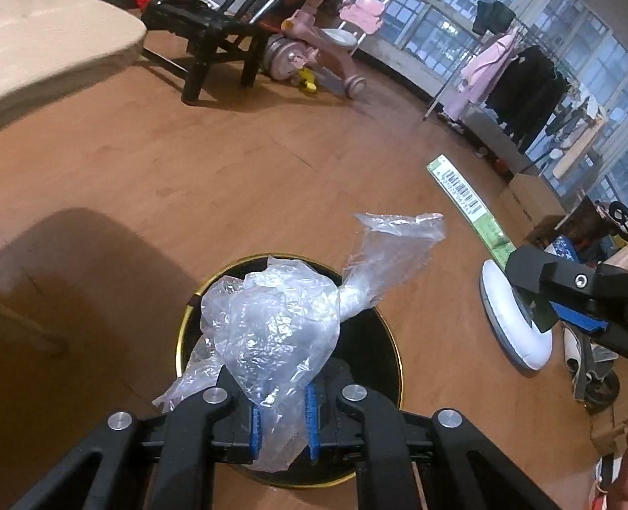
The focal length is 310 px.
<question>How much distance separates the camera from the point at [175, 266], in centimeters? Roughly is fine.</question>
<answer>Approximately 54 cm</answer>
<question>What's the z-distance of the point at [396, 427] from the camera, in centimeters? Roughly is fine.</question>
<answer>Approximately 7 cm</answer>
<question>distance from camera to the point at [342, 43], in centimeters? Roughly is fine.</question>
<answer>Approximately 129 cm</answer>
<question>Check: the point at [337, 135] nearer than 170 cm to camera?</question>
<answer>Yes</answer>
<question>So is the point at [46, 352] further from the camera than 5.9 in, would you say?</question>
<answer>Yes</answer>
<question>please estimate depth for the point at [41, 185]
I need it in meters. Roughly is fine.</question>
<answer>Approximately 0.46 m</answer>
